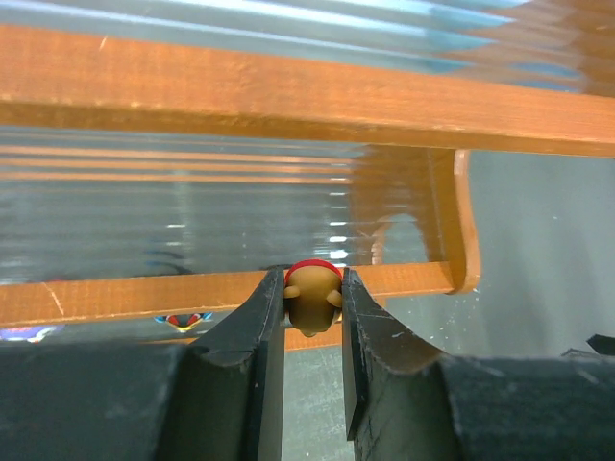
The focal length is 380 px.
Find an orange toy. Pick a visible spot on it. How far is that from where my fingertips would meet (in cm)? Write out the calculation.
Where the fingertips would meet: at (314, 279), depth ≈ 14.9 cm
Orange toy: at (312, 297), depth ≈ 12.9 cm
Forward = object depth - fingertip depth = 12.9 - 14.9 = -2.0 cm
Right of the fingertips ≈ -0.1 cm
Down from the fingertips ≈ 0.4 cm
Straight-line distance = √(forward² + right² + down²) = √((-2.0)² + (-0.1)² + 0.4²) = 2.0 cm
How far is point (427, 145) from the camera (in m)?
0.109
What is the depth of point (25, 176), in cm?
31.9
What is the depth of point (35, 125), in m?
0.079
